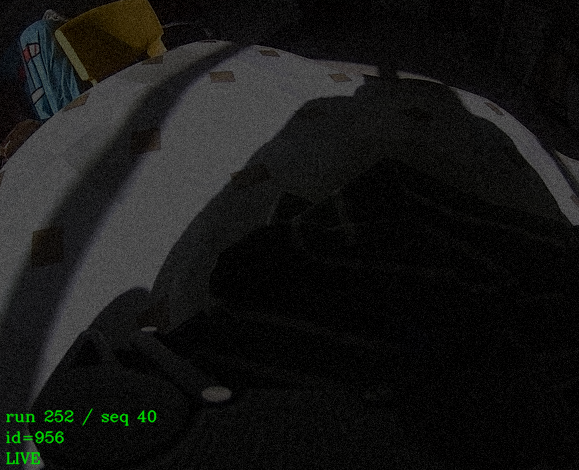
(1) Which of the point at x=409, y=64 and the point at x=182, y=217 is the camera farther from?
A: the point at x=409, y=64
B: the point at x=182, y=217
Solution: A
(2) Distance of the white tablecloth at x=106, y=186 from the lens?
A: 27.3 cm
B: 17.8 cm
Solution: A
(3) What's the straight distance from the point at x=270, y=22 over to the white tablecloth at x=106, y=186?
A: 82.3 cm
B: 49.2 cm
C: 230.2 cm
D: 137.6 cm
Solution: D
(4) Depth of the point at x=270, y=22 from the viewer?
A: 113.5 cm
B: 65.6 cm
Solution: A
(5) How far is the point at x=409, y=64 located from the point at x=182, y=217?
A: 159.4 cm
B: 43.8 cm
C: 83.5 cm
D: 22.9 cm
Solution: A
